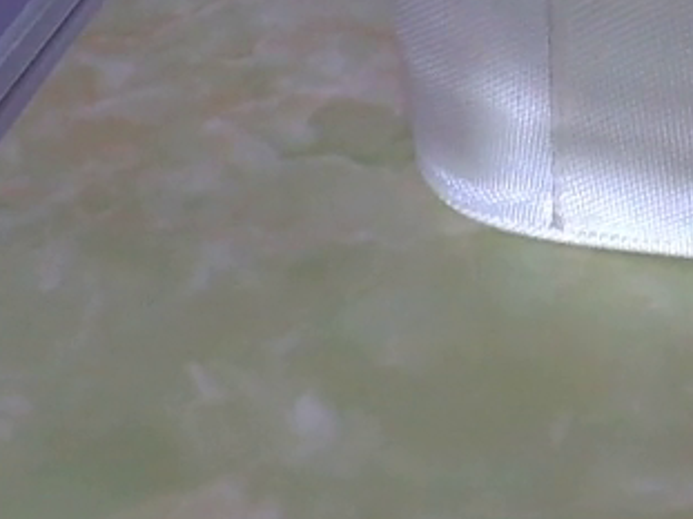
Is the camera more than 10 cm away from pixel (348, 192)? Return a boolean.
true
